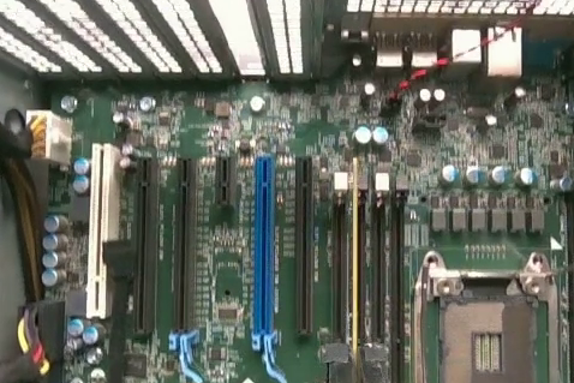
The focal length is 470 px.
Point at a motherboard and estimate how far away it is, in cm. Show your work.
Pixel: (298, 221)
Opposite edges: (43, 277), (569, 252)
Apparent size = sqrt((569 - 43)^2 + (277 - 252)^2) = 527 px
Physical size ≈ 27.4 cm
Depth = focal length * physical size / apparent size = 470 * 27.4 / 527 = 24.4 cm
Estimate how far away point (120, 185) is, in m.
0.248
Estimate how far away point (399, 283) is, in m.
0.246
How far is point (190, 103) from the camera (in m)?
0.253
